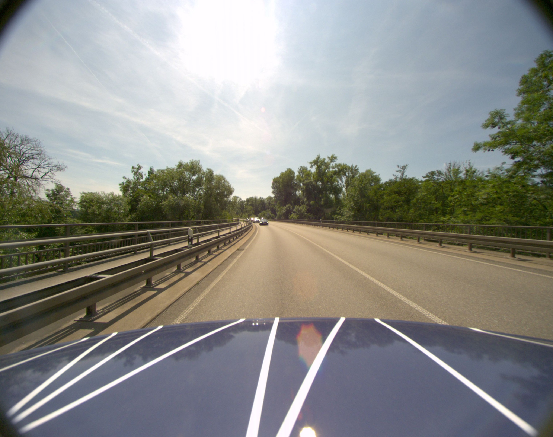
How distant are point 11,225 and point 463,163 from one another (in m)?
74.0

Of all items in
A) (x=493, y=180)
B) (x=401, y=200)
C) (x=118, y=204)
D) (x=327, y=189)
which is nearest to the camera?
(x=493, y=180)

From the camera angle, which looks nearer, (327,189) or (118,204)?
(118,204)

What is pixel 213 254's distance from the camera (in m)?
8.74

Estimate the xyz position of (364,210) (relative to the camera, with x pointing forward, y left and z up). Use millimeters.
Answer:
(42305, -19017, 2221)

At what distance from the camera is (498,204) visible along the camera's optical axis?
14.1 metres

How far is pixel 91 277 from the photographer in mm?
5026

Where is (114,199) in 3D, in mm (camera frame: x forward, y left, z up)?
(30296, 25498, 3323)

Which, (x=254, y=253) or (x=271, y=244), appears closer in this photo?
(x=254, y=253)

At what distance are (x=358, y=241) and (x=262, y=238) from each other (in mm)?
7419

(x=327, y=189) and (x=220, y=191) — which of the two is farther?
(x=327, y=189)

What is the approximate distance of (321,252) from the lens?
355 inches

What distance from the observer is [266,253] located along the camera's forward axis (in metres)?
9.34

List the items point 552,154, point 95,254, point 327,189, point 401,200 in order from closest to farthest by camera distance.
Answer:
point 95,254 → point 552,154 → point 401,200 → point 327,189

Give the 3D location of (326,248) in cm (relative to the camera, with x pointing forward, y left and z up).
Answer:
(1020, -259, -145)

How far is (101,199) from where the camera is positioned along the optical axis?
1178 inches

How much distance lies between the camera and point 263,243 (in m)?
13.2

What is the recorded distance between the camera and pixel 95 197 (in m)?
29.8

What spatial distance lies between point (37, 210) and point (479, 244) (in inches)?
720

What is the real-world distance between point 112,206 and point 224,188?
17288mm

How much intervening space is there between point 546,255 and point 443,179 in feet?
183

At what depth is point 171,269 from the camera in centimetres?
458

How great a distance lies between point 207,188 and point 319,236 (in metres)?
29.3
